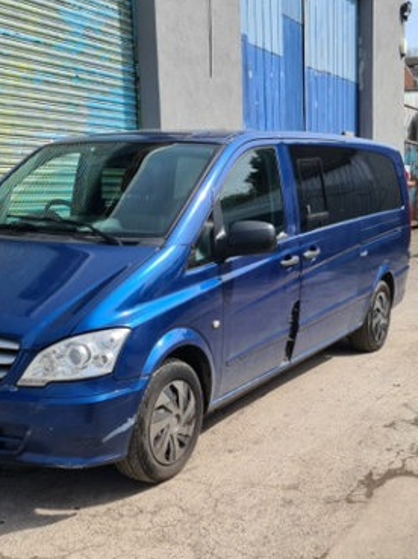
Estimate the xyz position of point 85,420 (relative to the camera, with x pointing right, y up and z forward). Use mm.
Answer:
(-586, -667, 3619)

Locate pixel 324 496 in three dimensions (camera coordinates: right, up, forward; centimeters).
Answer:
(63, -117, 413)

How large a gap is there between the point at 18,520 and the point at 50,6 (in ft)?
18.4

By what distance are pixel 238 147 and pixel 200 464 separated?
2.01 meters

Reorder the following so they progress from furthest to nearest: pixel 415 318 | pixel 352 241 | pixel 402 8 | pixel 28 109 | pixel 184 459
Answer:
pixel 402 8 → pixel 415 318 → pixel 28 109 → pixel 352 241 → pixel 184 459

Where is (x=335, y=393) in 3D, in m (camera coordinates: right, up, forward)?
(0.98, -0.88, 5.99)

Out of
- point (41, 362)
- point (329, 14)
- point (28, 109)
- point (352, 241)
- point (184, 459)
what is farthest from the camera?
point (329, 14)

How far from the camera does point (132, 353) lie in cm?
381

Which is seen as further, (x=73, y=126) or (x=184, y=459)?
(x=73, y=126)

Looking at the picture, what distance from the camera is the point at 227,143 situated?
5.04m

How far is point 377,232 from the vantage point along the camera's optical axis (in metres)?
7.00

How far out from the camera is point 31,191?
5.11 metres

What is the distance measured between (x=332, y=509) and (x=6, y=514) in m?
1.69

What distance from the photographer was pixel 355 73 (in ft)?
50.8

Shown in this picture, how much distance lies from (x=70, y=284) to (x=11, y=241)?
0.74 meters

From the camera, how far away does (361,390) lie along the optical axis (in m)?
6.07

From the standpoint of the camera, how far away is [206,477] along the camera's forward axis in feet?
14.2

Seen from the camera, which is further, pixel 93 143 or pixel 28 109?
pixel 28 109

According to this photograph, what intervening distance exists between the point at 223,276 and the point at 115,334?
1030mm

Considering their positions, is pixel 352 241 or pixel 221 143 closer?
pixel 221 143

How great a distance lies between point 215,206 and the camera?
184 inches

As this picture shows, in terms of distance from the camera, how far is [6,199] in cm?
511

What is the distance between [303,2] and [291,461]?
1011cm
